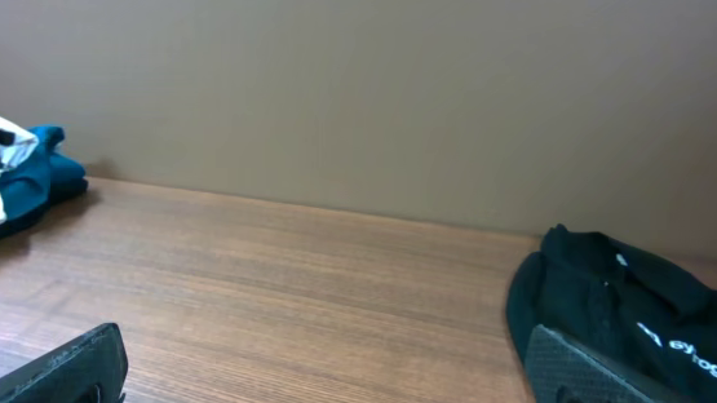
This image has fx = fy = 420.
Depth estimate for point (41, 180), please. Measure in centimeters. Tell me briefly. Answer: In this image, the depth of point (41, 180) is roughly 53.9 centimeters.
Need depth of point (13, 140) from the camera. Measure in centimeters. Tell me briefly. Answer: In camera coordinates, point (13, 140) has a depth of 52.2 centimeters.
Which lies at a shorter distance from the camera: point (429, 203) or point (341, 306)? Tell me briefly. Answer: Between point (429, 203) and point (341, 306), the lens is nearest to point (341, 306).
Which is the more faraway one, point (576, 195) or point (224, 320)? Tell me briefly. Answer: Ranking point (576, 195) and point (224, 320) by depth, the farther comes out as point (576, 195).
Can you tell if point (567, 248) is more than 27 centimeters away from the camera? Answer: yes
